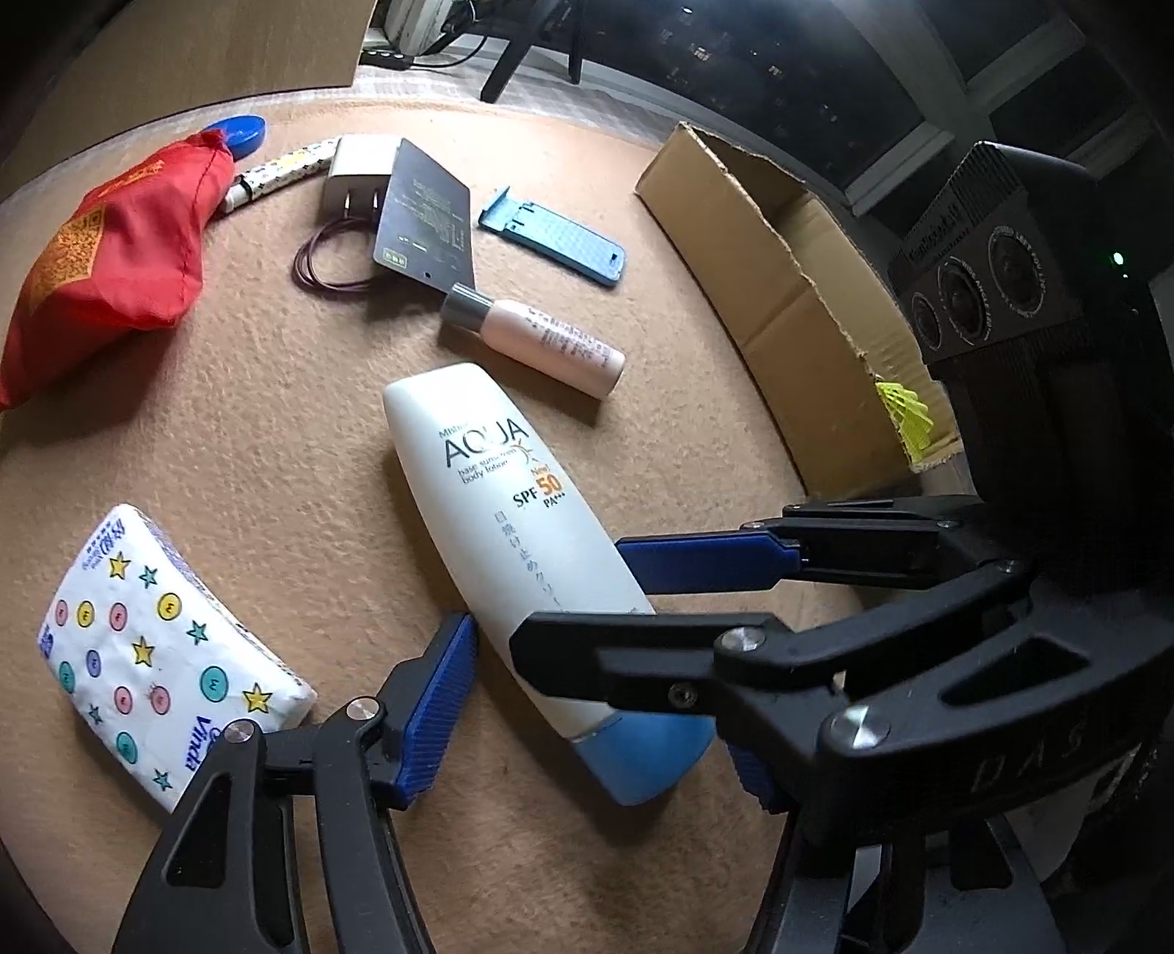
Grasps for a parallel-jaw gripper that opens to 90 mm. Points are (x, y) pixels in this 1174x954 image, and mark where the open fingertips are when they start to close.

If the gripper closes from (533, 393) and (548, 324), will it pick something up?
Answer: Yes

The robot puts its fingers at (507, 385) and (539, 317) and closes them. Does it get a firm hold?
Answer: Yes

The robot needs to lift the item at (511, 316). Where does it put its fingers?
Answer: [[500, 296], [556, 416]]

